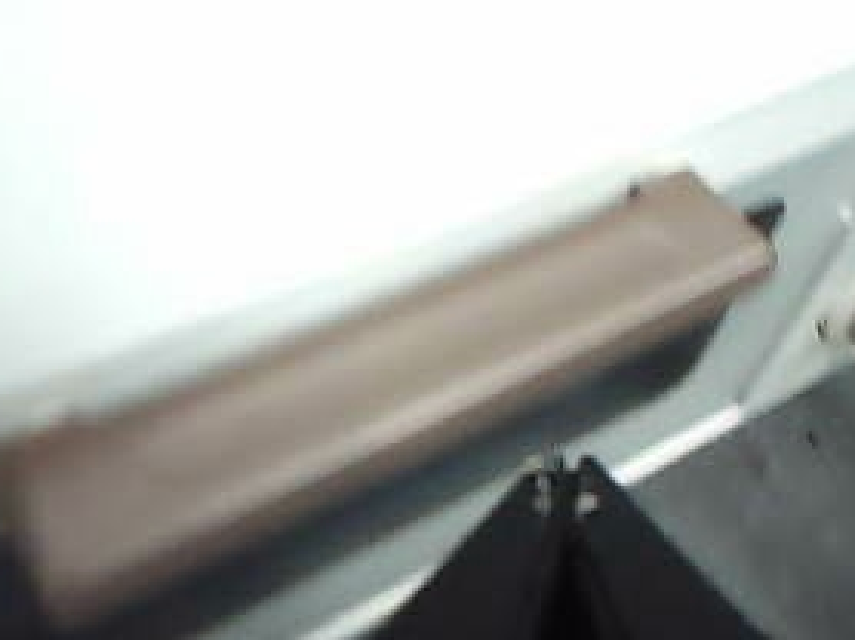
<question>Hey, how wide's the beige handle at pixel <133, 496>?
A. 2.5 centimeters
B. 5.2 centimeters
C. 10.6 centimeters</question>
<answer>A</answer>
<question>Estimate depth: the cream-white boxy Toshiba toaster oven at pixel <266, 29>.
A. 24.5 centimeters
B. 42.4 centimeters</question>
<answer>A</answer>
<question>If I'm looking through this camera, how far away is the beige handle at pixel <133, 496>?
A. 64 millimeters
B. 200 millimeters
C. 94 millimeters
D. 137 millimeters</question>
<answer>B</answer>
